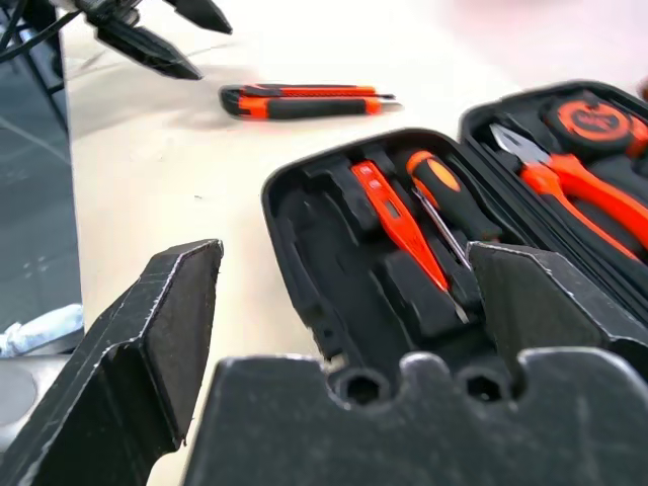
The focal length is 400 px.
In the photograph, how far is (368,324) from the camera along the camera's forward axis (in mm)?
215

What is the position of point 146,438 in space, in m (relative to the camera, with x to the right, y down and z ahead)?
(-0.028, 0.032, 0.063)

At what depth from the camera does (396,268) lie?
223 mm

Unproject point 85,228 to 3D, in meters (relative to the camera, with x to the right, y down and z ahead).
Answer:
(-0.164, -0.006, 0.276)

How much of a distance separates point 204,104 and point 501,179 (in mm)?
258

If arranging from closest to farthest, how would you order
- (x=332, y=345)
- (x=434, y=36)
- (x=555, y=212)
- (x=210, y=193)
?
(x=332, y=345), (x=555, y=212), (x=210, y=193), (x=434, y=36)

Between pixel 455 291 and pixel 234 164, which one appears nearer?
pixel 455 291

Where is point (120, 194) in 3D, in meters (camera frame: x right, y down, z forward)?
(-0.148, -0.031, 0.295)

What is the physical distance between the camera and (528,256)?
7.8cm

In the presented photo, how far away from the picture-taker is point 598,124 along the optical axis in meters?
0.28

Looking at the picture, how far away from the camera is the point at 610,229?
0.775ft

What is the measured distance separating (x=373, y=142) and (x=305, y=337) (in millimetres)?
141

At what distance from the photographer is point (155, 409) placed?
0.206ft

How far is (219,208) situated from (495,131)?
204 millimetres

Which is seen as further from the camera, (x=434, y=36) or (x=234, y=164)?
(x=434, y=36)

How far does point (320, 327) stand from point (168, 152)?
0.681 feet

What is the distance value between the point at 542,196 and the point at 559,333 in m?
0.21

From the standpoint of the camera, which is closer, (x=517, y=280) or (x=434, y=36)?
(x=517, y=280)

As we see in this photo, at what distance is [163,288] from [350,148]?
0.730ft

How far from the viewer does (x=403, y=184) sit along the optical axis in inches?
10.65

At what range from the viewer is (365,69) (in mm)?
394

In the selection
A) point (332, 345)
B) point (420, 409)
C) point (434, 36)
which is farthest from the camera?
point (434, 36)

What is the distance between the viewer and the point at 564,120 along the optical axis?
28.6cm
